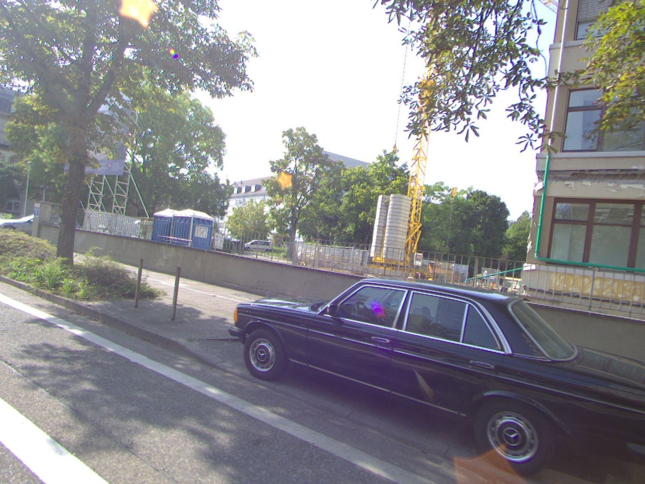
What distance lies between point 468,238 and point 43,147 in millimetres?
56582

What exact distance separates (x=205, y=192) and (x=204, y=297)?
3326 cm

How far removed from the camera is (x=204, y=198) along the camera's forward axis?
36704 mm

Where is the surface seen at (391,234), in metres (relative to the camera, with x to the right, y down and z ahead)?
(5.50, -0.59, 32.08)

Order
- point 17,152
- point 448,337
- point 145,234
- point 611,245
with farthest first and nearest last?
1. point 17,152
2. point 611,245
3. point 145,234
4. point 448,337

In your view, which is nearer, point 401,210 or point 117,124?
point 117,124

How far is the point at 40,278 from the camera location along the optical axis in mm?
8286

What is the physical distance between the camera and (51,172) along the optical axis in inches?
1254

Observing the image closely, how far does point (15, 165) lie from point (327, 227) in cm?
3256

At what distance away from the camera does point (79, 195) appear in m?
9.55

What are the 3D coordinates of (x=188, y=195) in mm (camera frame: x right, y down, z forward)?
(-12101, -4019, 35840)

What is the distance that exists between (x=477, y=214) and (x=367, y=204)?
34944mm

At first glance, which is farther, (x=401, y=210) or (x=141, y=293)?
(x=401, y=210)

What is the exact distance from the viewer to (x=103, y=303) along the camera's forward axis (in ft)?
24.7

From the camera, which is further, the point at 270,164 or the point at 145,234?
the point at 270,164

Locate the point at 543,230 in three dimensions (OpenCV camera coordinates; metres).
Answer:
(8.58, -0.43, 15.68)

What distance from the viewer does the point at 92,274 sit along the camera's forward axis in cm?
864

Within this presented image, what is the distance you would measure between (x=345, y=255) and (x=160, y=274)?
93.1ft

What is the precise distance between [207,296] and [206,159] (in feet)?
95.8

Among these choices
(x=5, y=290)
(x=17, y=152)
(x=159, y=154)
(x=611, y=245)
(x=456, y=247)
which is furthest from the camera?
(x=456, y=247)

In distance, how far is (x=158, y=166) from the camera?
102 feet

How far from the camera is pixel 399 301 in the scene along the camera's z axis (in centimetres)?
417

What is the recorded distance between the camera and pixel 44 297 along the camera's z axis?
775cm
